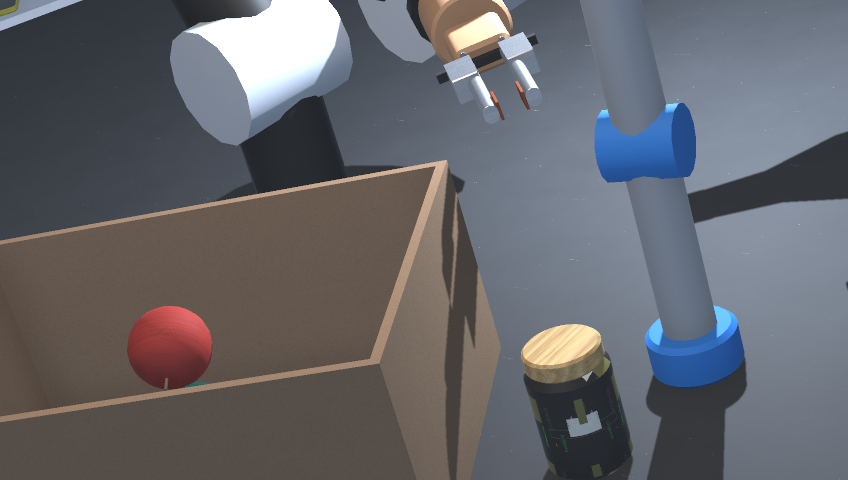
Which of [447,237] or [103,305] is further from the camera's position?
[103,305]

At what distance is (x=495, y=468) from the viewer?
1.456 meters

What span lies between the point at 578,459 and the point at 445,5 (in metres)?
0.458

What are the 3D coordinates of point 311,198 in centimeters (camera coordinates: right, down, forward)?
(-8.8, -3.2, 156.8)

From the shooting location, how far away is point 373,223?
1570 mm

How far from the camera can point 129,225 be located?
160.5cm

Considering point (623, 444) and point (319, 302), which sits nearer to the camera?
point (623, 444)

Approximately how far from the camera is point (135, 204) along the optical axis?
6.866 feet

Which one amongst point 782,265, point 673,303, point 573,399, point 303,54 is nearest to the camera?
point 573,399

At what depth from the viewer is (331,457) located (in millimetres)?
1322

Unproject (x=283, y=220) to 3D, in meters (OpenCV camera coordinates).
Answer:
(-0.111, -0.015, 1.581)

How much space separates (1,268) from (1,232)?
492 millimetres

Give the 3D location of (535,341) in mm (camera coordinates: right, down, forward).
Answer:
(78, 71, 1402)

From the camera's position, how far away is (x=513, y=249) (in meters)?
1.764

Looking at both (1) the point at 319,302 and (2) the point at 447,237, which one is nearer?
(2) the point at 447,237

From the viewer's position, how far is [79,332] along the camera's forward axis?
166.1 cm

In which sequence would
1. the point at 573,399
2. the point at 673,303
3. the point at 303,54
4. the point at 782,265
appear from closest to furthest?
the point at 573,399 → the point at 673,303 → the point at 782,265 → the point at 303,54

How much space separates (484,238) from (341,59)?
0.205 metres

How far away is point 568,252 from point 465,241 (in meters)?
0.197

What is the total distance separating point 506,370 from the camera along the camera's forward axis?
157.8 centimetres

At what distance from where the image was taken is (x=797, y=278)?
5.197 ft

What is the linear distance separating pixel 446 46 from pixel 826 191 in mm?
345

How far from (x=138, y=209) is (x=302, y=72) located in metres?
0.403
